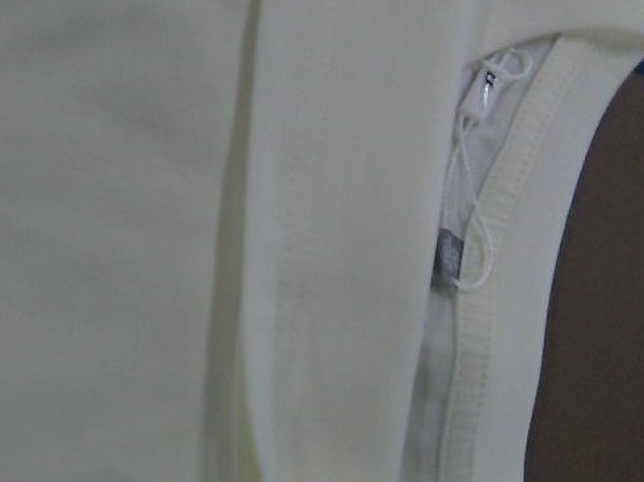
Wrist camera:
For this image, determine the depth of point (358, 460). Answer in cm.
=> 16.6 cm
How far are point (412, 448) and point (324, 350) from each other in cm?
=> 4.1 cm
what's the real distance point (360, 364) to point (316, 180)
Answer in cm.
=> 5.1 cm
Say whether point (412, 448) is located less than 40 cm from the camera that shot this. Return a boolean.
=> true
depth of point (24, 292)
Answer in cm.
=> 14.3 cm
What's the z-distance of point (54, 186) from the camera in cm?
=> 14.4 cm
